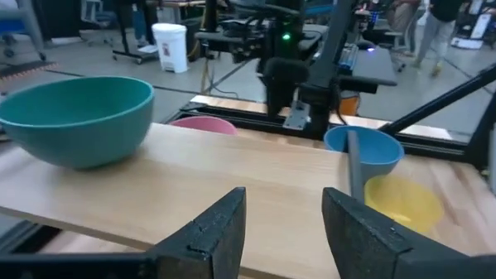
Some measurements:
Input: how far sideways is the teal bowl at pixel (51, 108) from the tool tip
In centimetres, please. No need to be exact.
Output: 26 cm left
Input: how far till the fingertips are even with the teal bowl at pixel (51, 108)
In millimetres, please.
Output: ~221 mm
